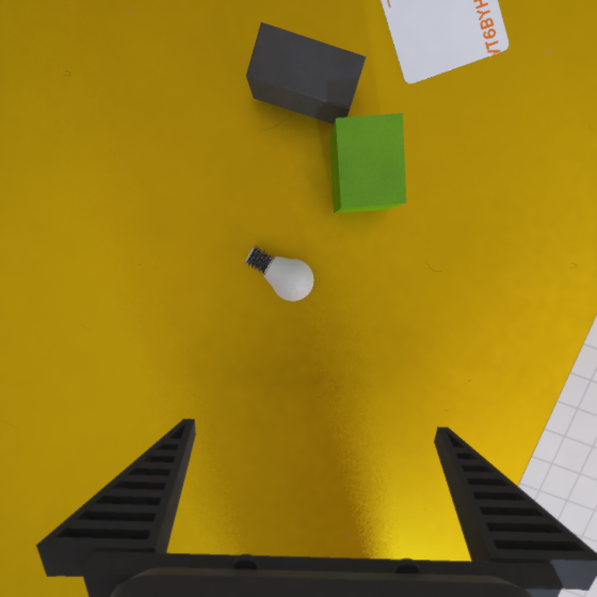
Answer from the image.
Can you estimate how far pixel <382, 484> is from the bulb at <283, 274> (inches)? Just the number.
5
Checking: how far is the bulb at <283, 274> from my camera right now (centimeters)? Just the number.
23
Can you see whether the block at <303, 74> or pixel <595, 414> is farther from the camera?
pixel <595, 414>
